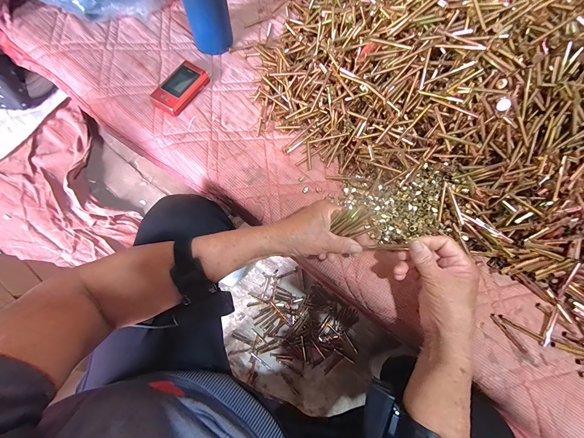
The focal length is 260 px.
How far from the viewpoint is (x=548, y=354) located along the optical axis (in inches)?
14.32

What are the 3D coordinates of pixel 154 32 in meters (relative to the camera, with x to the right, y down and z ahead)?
(-0.271, -0.370, 0.520)

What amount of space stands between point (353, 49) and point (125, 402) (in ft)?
1.864

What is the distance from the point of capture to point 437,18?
1.233ft

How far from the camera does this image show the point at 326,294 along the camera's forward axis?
0.828m

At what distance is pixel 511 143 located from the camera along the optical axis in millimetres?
368

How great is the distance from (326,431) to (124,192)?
2.998 ft

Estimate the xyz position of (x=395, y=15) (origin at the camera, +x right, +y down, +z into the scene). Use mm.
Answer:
(162, -319, 412)

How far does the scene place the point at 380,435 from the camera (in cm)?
31.5

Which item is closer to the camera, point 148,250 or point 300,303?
point 148,250

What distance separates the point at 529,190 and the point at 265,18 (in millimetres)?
575

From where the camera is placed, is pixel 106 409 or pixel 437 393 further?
pixel 437 393

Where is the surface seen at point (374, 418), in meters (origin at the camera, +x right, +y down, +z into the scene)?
(0.100, 0.241, 0.319)

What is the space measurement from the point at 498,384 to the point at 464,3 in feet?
1.719

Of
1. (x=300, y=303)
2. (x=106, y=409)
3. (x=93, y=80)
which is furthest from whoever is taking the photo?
(x=300, y=303)

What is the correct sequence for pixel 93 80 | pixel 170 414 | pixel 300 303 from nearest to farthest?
pixel 170 414 → pixel 93 80 → pixel 300 303

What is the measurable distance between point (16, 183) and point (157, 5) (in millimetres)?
796

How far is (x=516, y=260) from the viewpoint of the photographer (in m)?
0.384

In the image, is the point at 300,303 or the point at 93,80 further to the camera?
the point at 300,303

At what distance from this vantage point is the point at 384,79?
1.399 feet

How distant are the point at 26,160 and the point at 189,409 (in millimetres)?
1065

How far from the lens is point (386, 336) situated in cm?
79.3

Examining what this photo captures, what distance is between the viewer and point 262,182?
433 mm
